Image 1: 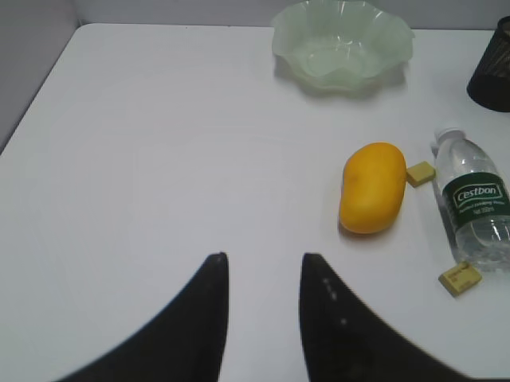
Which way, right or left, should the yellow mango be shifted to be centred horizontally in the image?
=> left
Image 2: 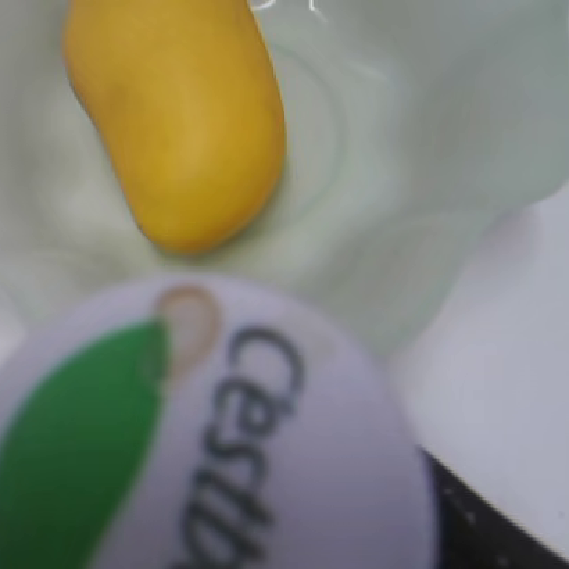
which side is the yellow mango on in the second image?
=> left
